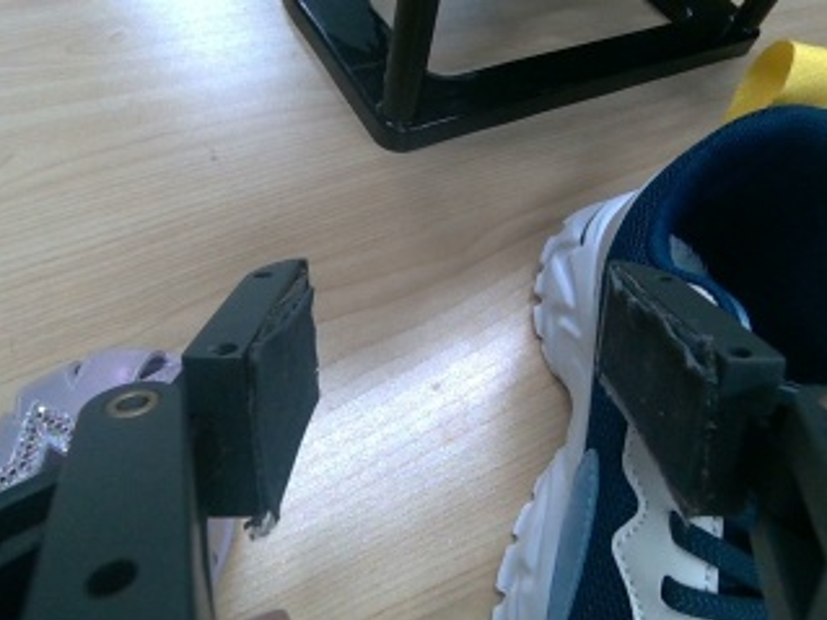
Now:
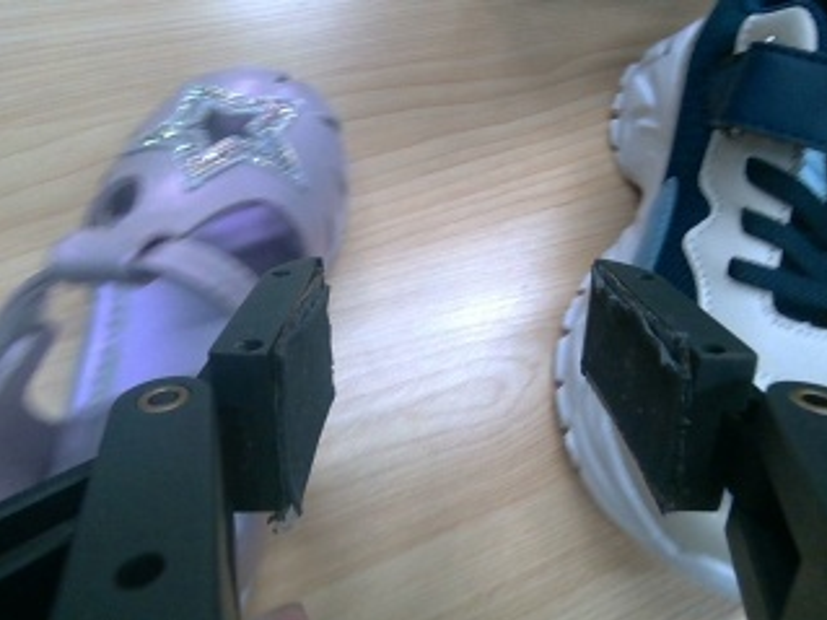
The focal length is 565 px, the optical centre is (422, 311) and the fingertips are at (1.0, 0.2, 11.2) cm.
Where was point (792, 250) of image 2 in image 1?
[729, 569]
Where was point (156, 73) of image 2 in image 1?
[20, 325]
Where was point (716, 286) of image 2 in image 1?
[652, 610]
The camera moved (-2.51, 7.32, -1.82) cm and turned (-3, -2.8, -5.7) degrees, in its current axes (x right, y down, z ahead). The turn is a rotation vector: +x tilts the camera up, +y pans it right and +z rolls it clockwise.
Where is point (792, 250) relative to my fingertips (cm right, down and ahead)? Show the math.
In image 1: (729, 569)
Lens distortion: small
Corrected for the turn = (729, 569) rotated by (3, 2.8, 5.7) degrees = (732, 571)
Parallax in y = 571 − 250 = 321 px
Pixels from centre = 571 − 311 = 260 px
Depth = (focal length × move down − pixels from centre × move ahead) / parallax = (565 × 7.32 − 260 × (-1.82)) / 321 = (4135.8 − (-473.2)) / 321 = 4609 / 321 = 14.4 cm
Right of the camera = (x − centre x) × depth / focal length = (792 − 422) × 14.4 / 565 = 9.4 cm
Down from the camera = (y − centre y) × depth / focal length = (250 − 311) × 14.4 / 565 = -1.6 cm
Offset = (right, down, depth) − fingertips = (9.4, -1.6, 14.4) − (1.0, 0.2, 11.2) = (8.4, -1.8, 3.2) cm
If I closed now, would that point be between the fingertips? no
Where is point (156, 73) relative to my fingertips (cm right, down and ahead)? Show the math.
In image 1: (20, 325)
Lens distortion: small
Corrected for the turn = (20, 325) rotated by (3, 2.8, 5.7) degrees = (62, 258)
Parallax in y = 258 − 73 = 185 px
Pixels from centre = 258 − 311 = -53 px
Depth = (focal length × move down − pixels from centre × move ahead) / parallax = (565 × 7.32 − (-53) × (-1.82)) / 185 = (4135.8 − 96.46) / 185 = 4039.34 / 185 = 21.8 cm
Right of the camera = (x − centre x) × depth / focal length = (156 − 422) × 21.8 / 565 = -10.3 cm
Down from the camera = (y − centre y) × depth / focal length = (73 − 311) × 21.8 / 565 = -9.2 cm
Offset = (right, down, depth) − fingertips = (-10.3, -9.2, 21.8) − (1.0, 0.2, 11.2) = (-11.3, -9.4, 10.6) cm
If I closed now, would that point be between the fingertips? no
